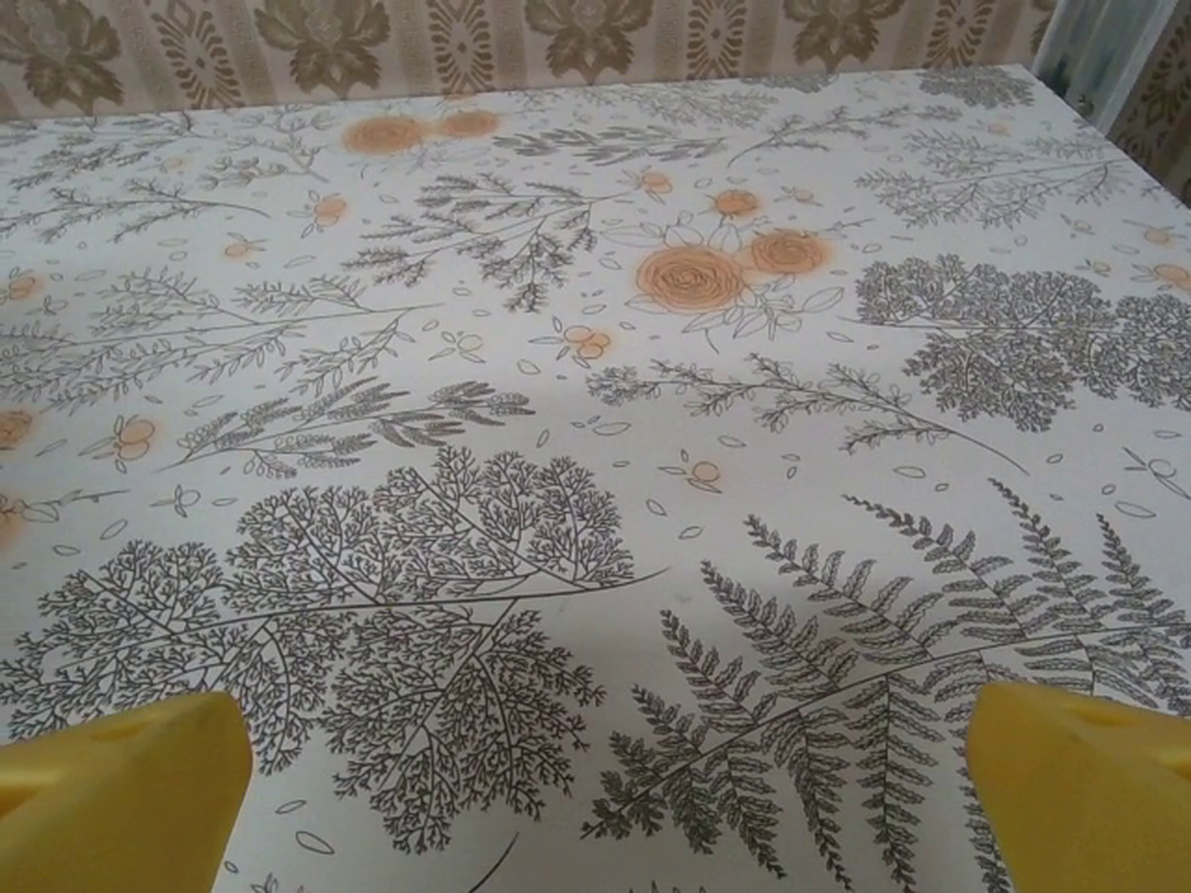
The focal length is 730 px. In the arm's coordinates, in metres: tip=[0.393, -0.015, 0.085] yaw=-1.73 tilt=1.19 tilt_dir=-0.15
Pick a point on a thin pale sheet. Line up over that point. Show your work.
Thin pale sheet: pixel (605, 464)
Spot straight below the gripper: (616, 860)
Gap right in the picture ~ 0.000 m
Gap up in the picture ~ 0.101 m
Picture right, in the arm's axes = (cos(yaw), sin(yaw)) = (cos(-1.73), sin(-1.73)) = (-0.159, -0.987)
Picture up, in the arm's axes = (-sin(yaw), cos(yaw)) = (0.987, -0.159)
Move = gap right * picture right + gap up * picture up = 0.000 * (-0.159, -0.987) + 0.101 * (0.987, -0.159) = (0.100, -0.016) m
New position = tip + move = (0.393, -0.015) + (0.100, -0.016) = (0.493, -0.031) m
Length of the move = sqrt(0.100**2 + (-0.016)**2) = 0.101 m
Lined up to begin with (within 0.02 m)? 0.101 >= 0.02, so no
